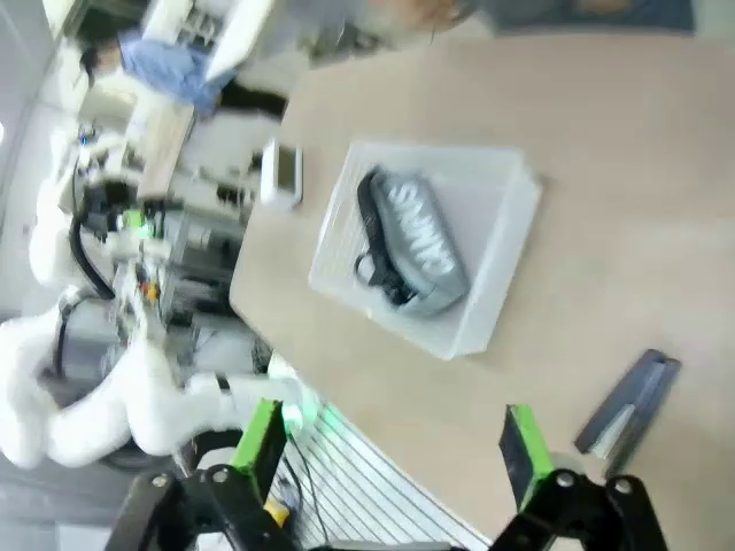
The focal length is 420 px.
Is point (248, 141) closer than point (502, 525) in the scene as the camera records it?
No

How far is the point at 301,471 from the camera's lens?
886 mm

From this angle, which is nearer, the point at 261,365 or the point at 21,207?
the point at 261,365

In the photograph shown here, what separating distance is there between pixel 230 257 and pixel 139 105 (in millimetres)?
3771

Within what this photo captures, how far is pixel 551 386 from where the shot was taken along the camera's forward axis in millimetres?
381

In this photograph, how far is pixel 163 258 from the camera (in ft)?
6.799

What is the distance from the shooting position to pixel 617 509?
7.7cm

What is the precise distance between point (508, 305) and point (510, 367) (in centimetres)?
6.8

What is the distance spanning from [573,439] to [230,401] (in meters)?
0.692

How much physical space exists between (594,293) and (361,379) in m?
0.354

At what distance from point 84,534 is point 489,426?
394.8 centimetres

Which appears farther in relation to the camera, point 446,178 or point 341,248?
point 341,248

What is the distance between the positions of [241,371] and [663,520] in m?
2.705

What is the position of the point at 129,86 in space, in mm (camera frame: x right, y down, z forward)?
(-3271, -2734, 4556)

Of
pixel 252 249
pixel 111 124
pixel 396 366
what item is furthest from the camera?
pixel 111 124

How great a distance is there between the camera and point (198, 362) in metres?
2.495

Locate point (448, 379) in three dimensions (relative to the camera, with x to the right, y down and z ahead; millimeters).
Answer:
(97, 112, 481)

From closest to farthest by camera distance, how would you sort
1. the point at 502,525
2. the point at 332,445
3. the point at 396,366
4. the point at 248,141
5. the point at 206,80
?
1. the point at 502,525
2. the point at 396,366
3. the point at 332,445
4. the point at 206,80
5. the point at 248,141

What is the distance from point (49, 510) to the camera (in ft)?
7.963

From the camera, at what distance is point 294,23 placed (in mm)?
3082

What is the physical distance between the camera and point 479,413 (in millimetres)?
440

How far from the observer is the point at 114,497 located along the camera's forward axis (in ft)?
9.497

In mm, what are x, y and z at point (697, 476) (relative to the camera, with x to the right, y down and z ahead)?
(286, 166, 249)
